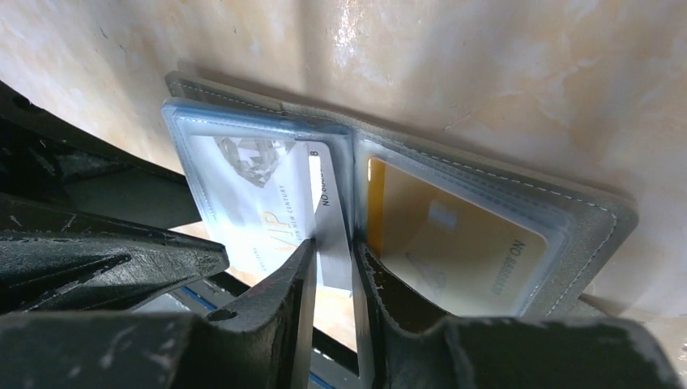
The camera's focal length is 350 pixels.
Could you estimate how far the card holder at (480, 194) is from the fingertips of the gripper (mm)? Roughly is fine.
69 millimeters
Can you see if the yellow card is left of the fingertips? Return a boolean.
False
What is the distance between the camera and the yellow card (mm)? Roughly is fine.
113 millimeters
